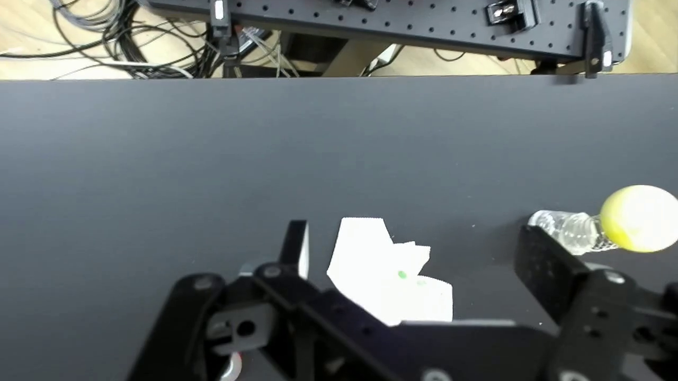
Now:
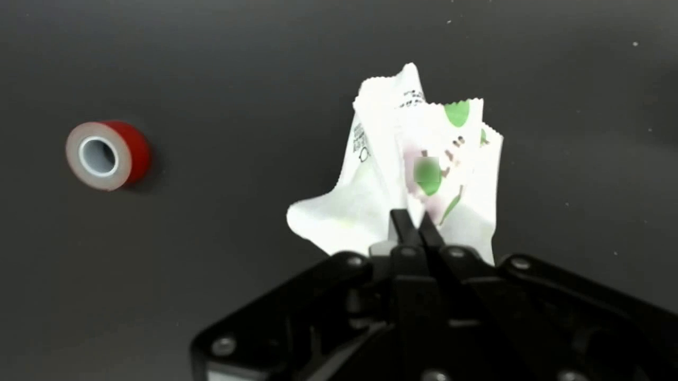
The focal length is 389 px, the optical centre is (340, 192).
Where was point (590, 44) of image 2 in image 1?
[457, 230]
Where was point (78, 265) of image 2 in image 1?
out of view
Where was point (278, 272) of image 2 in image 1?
out of view
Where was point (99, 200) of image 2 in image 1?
out of view
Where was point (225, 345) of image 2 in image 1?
on the gripper
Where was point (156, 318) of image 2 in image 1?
out of view
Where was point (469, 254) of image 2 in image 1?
on the gripper
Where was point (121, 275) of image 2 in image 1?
out of view
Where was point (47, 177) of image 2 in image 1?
out of view
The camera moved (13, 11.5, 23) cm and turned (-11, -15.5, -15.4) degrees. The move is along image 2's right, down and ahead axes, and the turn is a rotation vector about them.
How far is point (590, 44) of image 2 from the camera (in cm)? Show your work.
Same point in image 1: (457, 230)
Lens distortion: small
Corrected for the turn = (457, 230) rotated by (11, 15.5, 15.4) degrees = (576, 204)
Disparity in y = 204 - 44 = 160 px
Pixels from centre = 204 - 192 = 12 px
Depth = (focal length × move down - pixels from centre × move ahead) / disparity = (389 × 11.5 - 12 × 23) / 160 = (4473.5 - 276) / 160 = 4197.5 / 160 = 26.2 cm
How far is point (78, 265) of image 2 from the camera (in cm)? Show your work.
Same point in image 1: out of view, so can't triangulate
Estimated depth ≈ 35.3 cm
